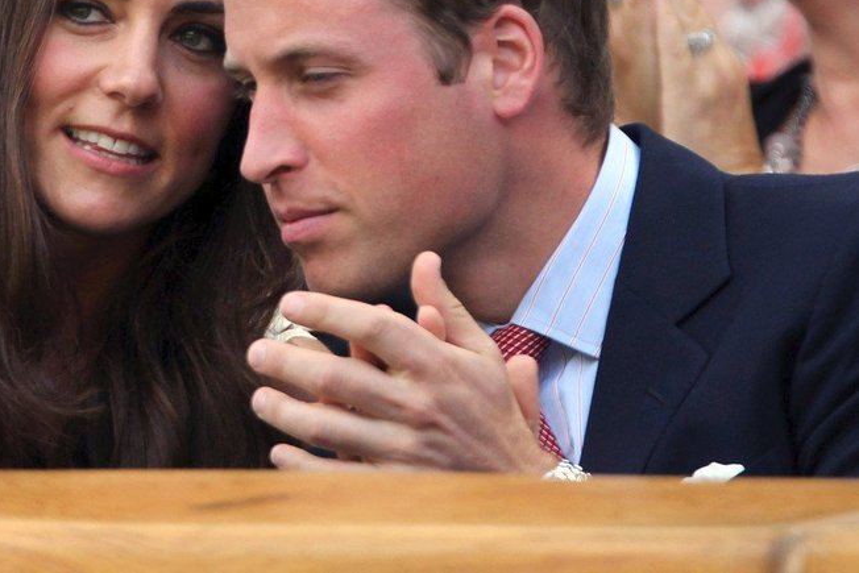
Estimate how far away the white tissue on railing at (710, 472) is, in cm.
873.0
